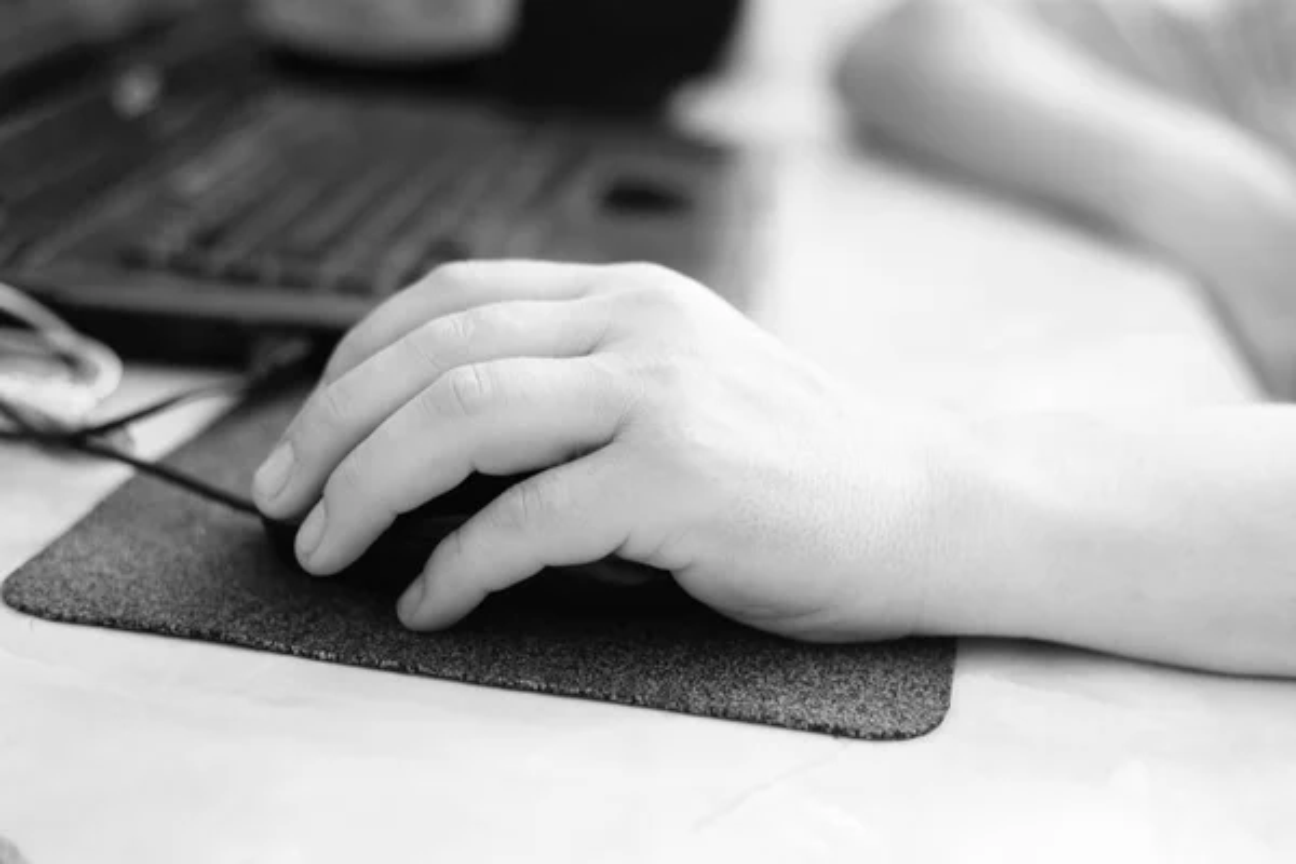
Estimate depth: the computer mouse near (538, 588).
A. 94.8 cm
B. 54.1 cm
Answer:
B
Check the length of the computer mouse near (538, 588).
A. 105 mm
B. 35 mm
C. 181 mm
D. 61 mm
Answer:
A
